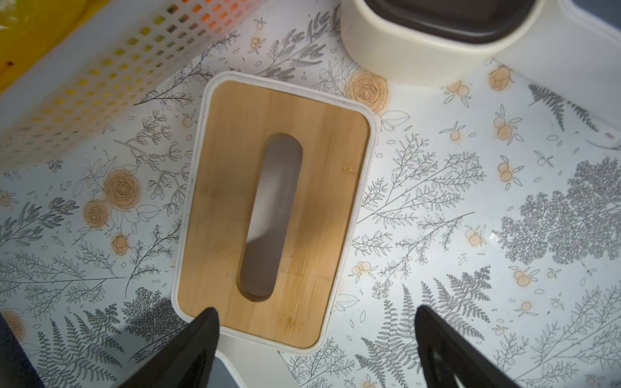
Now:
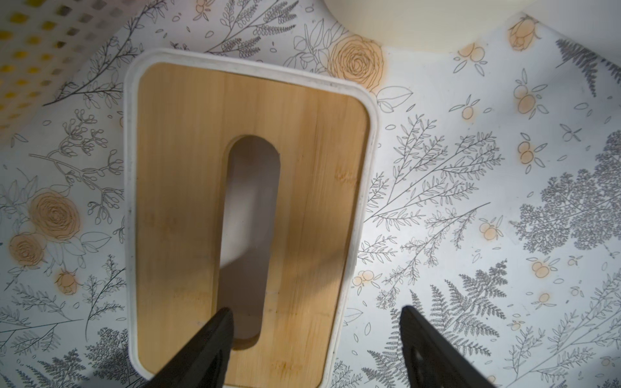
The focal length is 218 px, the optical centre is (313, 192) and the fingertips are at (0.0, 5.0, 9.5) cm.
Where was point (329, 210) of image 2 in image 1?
[335, 194]
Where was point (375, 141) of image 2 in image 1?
[374, 145]
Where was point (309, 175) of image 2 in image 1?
[323, 166]
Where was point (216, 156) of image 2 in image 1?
[258, 146]
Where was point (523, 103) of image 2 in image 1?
[502, 131]
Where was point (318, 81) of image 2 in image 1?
[334, 100]
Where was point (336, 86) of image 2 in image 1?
[347, 104]
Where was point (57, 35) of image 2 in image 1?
[154, 56]
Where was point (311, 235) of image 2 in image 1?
[320, 211]
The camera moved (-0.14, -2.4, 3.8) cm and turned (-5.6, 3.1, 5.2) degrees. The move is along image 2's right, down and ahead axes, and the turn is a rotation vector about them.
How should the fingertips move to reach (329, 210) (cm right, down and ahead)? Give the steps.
Same point in image 1: (335, 194)
Lens distortion: small
Corrected for the turn = (335, 194) rotated by (5.6, -3.1, -5.2) degrees = (322, 171)
Shift in y = 171 - 210 = -39 px
Pixels from centre = 171 - 192 = -21 px
Depth = (focal length × move down - pixels from centre × move ahead) / shift = (218 × (-2.4) - (-21) × 3.8) / (-39) = (-523.2 - (-79.8)) / (-39) = -443.4 / (-39) = 11.4 cm
Right of the camera = (x - centre x) × depth / focal length = (329 - 313) × 11.4 / 218 = 0.8 cm
Down from the camera = (y - centre y) × depth / focal length = (210 - 192) × 11.4 / 218 = 0.9 cm
Offset = (right, down, depth) - fingertips = (0.8, 0.9, 11.4) - (0.0, 5.0, 9.5) = (0.8, -4.1, 1.9) cm
Is that point where the fingertips would close? no
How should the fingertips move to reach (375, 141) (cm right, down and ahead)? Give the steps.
Same point in image 1: (374, 145)
Lens distortion: small
Corrected for the turn = (374, 145) rotated by (5.6, -3.1, -5.2) degrees = (357, 118)
Shift in y = 118 - 141 = -23 px
Pixels from centre = 118 - 192 = -74 px
Depth = (focal length × move down - pixels from centre × move ahead) / shift = (218 × (-2.4) - (-74) × 3.8) / (-23) = (-523.2 - (-281.2)) / (-23) = -242 / (-23) = 10.5 cm
Right of the camera ≈ 3.0 cm
Down from the camera ≈ -2.3 cm
Offset = (right, down, depth) - fingertips = (3.0, -2.3, 10.5) - (0.0, 5.0, 9.5) = (3.0, -7.3, 1.0) cm
Is that point where the fingertips would close? no
